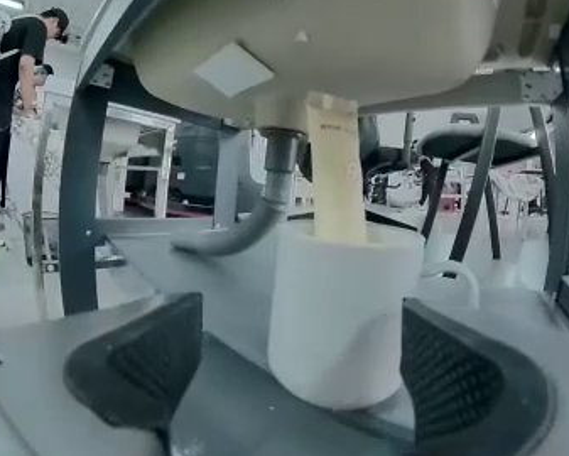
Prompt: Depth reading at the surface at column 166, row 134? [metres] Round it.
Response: about 0.90 metres

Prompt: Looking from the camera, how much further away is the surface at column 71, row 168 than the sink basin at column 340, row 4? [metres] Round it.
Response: about 0.24 metres

